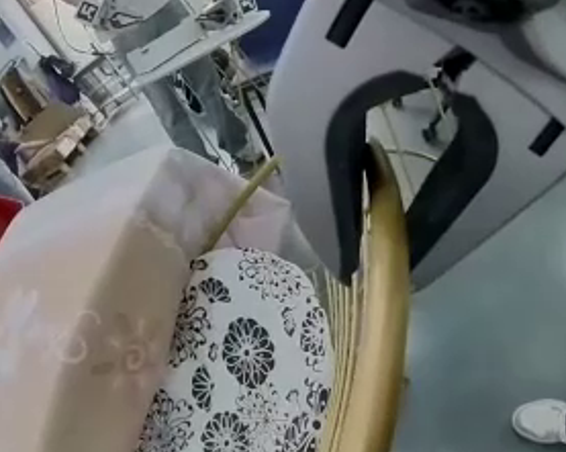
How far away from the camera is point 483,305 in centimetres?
75.0

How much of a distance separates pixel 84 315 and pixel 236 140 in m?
1.492

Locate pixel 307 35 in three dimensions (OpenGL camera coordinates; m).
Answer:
(0.005, 0.054, -0.085)

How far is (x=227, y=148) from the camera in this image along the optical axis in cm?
172.5

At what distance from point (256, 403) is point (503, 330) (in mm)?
724

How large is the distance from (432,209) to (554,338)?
874 millimetres

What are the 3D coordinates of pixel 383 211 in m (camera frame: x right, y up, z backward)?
(0.036, 0.006, -0.110)

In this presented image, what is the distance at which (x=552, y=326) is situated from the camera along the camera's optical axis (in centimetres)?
61.7

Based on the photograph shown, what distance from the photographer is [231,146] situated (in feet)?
5.629

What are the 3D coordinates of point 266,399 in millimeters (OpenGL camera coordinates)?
(-27, -216, -350)

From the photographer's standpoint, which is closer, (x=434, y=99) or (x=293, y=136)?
(x=293, y=136)

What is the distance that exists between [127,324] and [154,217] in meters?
0.140

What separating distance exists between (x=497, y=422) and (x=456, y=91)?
0.824 m

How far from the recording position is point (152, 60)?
0.975 meters

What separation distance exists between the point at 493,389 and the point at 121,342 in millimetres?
816

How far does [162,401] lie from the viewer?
1.361ft

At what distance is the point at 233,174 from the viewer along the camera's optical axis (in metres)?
0.530

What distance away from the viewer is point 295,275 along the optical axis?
417 mm

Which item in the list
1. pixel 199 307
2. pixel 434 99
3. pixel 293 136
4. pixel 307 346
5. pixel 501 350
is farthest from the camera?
pixel 434 99

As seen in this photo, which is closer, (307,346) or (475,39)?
(475,39)

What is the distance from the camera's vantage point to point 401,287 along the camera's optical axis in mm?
107

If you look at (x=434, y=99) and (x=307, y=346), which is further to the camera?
(x=434, y=99)

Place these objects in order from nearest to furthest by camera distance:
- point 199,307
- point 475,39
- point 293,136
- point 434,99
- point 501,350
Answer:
1. point 475,39
2. point 293,136
3. point 199,307
4. point 501,350
5. point 434,99
